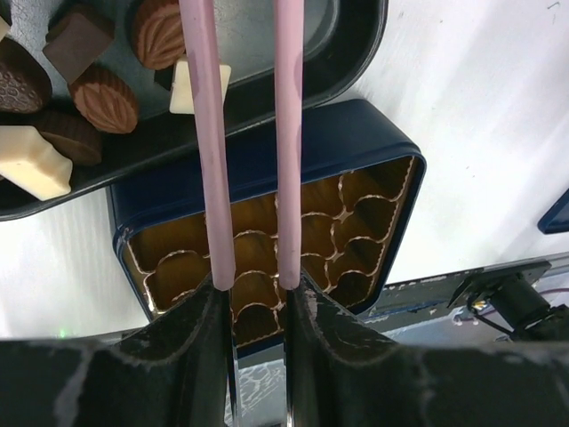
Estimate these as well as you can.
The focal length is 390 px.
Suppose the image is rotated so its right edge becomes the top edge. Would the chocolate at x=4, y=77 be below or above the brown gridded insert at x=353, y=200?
below
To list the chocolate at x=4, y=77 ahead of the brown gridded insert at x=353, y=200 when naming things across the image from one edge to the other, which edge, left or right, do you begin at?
left
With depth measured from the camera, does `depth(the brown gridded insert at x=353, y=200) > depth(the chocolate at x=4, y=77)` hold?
yes
